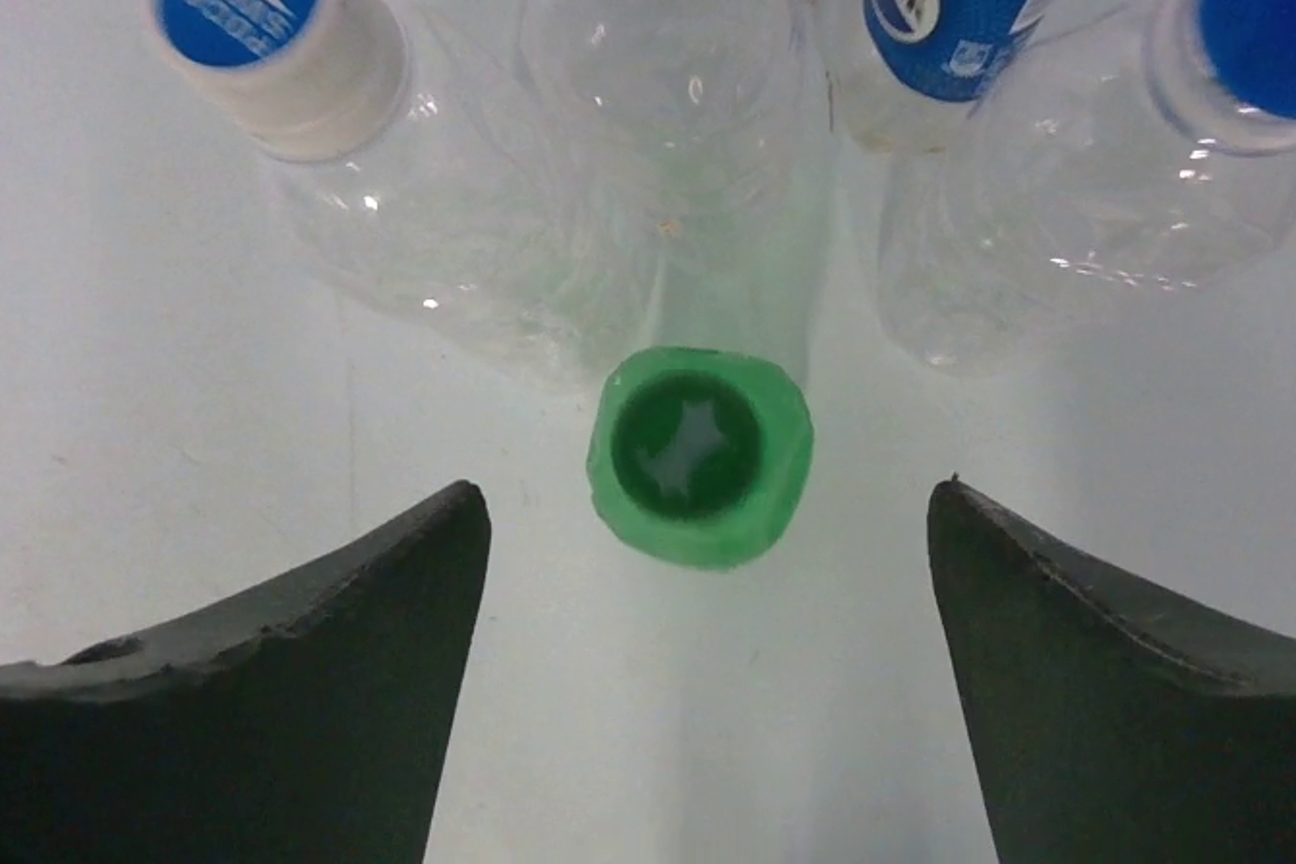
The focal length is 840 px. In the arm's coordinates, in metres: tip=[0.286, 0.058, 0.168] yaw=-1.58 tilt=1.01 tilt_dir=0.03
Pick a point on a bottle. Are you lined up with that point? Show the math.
Bottle: pixel (1126, 178)
Where the gripper would land if lowered vertically: (740, 504)
Gap right in the image ≈ 0.076 m
Gap up in the image ≈ 0.056 m
Image right, in the arm's axes = (cos(yaw), sin(yaw)) = (cos(-1.58), sin(-1.58)) = (-0.009, -1.000)
Image up, in the arm's axes = (-sin(yaw), cos(yaw)) = (1.000, -0.009)
Move = gap right × image right + gap up × image up = 0.076 × (-0.009, -1.000) + 0.056 × (1.000, -0.009) = (0.055, -0.077) m
Goal = tip + move = (0.286, 0.058) + (0.055, -0.077) = (0.341, -0.019) m
Distance to move = √(0.055² + (-0.077)²) = 0.095 m
Lined up (within 0.02 m)? 0.095 ≥ 0.02, so no
